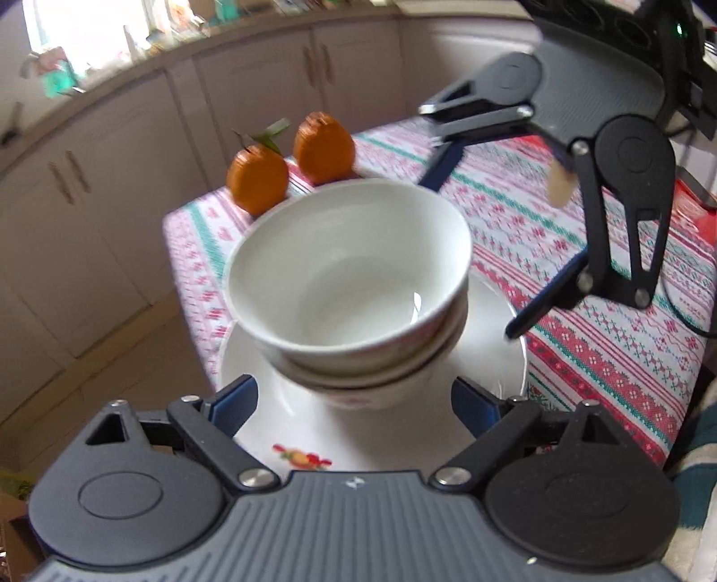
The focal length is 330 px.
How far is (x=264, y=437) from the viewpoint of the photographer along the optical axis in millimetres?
167

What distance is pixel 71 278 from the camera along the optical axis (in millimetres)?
759

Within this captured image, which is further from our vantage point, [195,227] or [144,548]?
[195,227]

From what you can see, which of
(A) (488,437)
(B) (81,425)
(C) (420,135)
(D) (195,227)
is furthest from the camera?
(B) (81,425)

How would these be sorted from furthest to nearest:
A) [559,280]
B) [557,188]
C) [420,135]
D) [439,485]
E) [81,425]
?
[81,425] → [420,135] → [557,188] → [559,280] → [439,485]

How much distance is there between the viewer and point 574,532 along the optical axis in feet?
0.113

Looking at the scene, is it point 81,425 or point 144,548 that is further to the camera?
point 81,425

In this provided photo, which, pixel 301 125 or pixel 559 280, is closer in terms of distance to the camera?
pixel 559 280

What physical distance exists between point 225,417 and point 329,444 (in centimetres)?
8.5

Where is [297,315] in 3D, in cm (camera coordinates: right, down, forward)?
(-2.9, 0.7, 16.5)

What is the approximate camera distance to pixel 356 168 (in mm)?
451

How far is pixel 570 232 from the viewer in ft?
0.998

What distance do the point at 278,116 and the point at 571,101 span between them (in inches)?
40.01

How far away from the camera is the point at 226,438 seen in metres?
0.077

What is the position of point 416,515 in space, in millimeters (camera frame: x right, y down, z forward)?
(10, 35, 46)

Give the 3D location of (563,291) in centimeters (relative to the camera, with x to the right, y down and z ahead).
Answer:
(9.0, -0.4, 12.5)

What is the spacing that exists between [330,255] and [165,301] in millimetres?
1072

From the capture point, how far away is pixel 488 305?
20.3 centimetres

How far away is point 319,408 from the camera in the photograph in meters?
0.200

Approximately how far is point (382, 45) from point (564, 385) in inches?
49.11

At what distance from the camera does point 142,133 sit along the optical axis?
70.2 centimetres

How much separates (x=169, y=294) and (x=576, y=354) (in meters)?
1.162

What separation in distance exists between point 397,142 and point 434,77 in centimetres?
76.0
